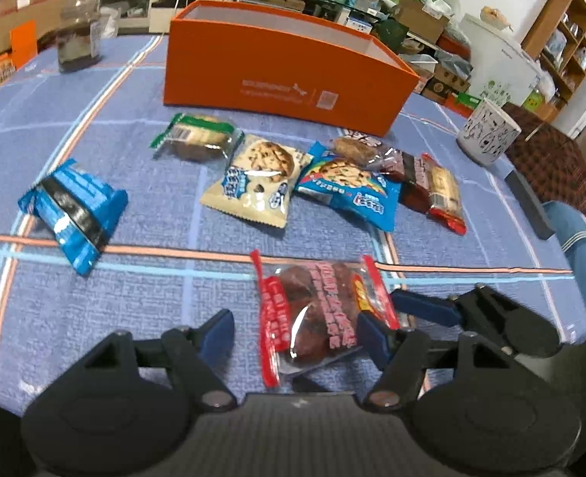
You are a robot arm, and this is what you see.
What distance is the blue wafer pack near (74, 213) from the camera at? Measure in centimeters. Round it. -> 15
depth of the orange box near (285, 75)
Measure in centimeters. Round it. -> 27
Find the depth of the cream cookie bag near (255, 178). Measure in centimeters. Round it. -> 22
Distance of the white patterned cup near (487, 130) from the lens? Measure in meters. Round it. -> 0.39
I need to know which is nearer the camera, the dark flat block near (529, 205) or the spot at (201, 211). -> spot at (201, 211)
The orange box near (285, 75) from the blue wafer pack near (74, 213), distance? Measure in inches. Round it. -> 9
